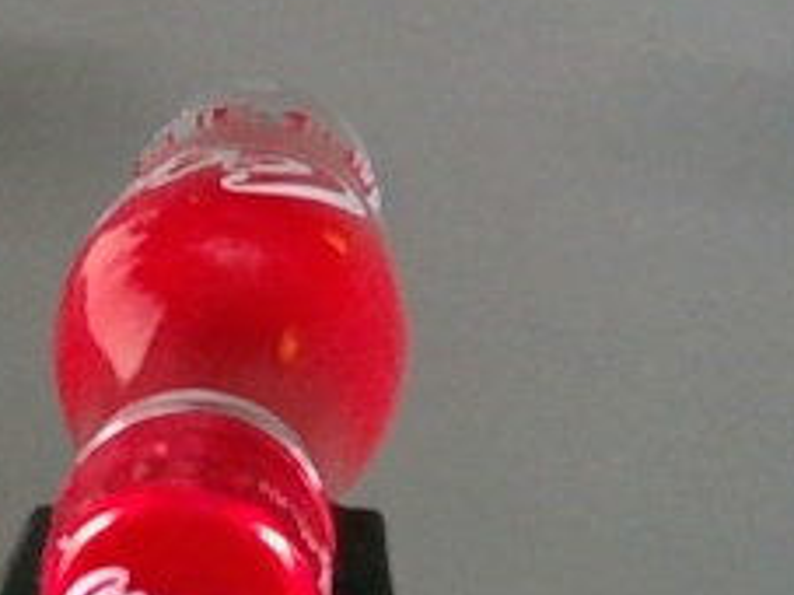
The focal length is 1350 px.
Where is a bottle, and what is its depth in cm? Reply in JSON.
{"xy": [229, 334], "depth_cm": 16.7}
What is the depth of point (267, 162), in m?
0.209
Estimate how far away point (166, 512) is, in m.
0.121
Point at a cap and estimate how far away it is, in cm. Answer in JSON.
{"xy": [190, 551], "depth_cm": 12.0}
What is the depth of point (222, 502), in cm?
12.1
